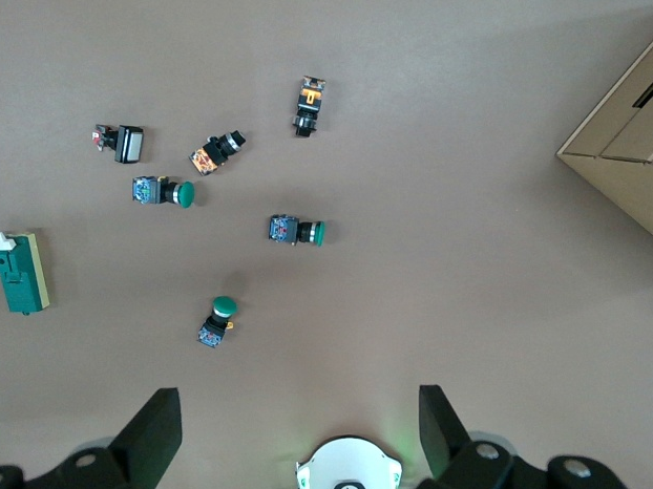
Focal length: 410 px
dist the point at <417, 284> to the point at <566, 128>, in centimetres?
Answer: 30.7
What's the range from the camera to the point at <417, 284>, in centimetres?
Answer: 63.6
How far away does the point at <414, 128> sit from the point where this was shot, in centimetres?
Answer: 56.9
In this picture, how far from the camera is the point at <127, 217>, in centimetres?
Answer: 60.9
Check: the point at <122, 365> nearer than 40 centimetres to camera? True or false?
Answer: false
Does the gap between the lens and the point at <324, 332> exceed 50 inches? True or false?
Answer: false
